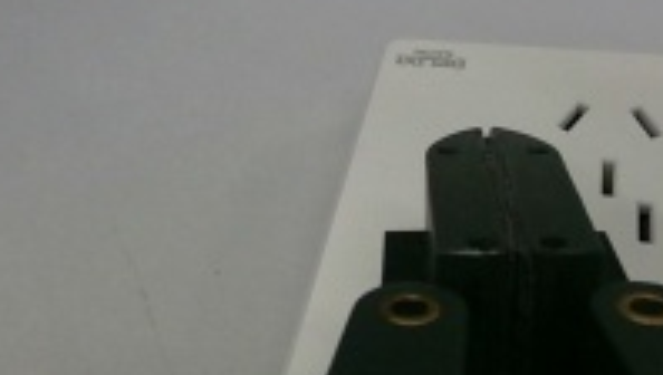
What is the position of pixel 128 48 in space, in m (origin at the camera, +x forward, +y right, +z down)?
(0.211, -0.056, -0.039)

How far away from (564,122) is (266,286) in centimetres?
6.9

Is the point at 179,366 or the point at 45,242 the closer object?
the point at 179,366

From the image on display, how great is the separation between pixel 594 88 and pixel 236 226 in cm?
8.3

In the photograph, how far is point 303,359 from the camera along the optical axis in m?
0.096

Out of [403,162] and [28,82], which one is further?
[28,82]

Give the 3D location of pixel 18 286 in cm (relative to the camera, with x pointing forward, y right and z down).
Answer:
(16.7, -6.6, 2.1)

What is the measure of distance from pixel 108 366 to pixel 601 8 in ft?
0.483

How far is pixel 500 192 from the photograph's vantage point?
85 millimetres

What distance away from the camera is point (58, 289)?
16.5 cm

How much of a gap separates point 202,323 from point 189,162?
0.044 meters

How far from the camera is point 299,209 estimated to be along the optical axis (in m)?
0.166

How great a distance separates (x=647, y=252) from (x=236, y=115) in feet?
0.353

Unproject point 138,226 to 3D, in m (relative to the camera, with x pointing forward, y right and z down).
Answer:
(0.171, -0.042, 0.008)

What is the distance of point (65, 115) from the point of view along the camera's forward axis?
0.648 feet

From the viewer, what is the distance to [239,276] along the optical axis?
158 millimetres

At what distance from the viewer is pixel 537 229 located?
0.078 m

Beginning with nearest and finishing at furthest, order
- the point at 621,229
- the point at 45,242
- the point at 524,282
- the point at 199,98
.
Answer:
1. the point at 524,282
2. the point at 621,229
3. the point at 45,242
4. the point at 199,98

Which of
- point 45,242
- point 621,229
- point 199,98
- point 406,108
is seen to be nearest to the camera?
point 621,229

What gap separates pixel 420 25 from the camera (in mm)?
196

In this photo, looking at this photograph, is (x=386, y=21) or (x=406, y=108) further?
(x=386, y=21)

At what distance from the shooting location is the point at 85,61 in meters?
0.210

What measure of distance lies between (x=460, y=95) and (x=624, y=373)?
90 mm
